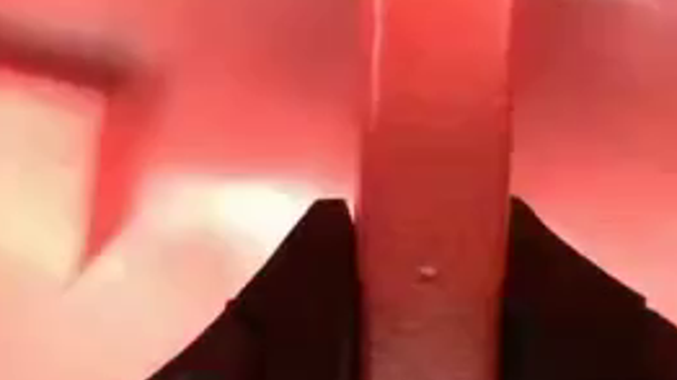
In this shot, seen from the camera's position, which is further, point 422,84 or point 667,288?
point 667,288

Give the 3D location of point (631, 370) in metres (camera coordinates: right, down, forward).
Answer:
(0.022, 0.014, 0.066)

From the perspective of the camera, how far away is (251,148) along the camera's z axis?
0.15 metres

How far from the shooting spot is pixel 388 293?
0.08 m

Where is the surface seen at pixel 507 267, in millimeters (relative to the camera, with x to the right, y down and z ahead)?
(17, 7, 84)

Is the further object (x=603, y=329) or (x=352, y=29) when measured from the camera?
(x=352, y=29)

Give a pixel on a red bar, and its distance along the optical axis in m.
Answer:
(443, 102), 0.075 m

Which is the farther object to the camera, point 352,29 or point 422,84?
point 352,29

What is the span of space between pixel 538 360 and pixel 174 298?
0.10 metres

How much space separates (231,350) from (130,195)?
0.09 meters

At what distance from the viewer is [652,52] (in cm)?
13.2

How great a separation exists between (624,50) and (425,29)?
2.76 inches

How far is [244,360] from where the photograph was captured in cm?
6.7

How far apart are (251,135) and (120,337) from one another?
48 mm

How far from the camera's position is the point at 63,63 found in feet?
0.47

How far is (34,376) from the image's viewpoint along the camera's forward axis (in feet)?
0.55

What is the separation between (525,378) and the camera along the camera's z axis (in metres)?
0.08

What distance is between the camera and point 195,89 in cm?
14.3
